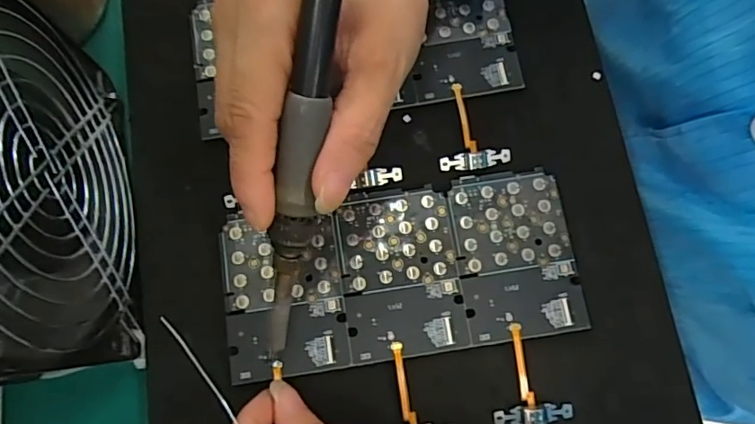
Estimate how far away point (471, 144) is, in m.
0.267
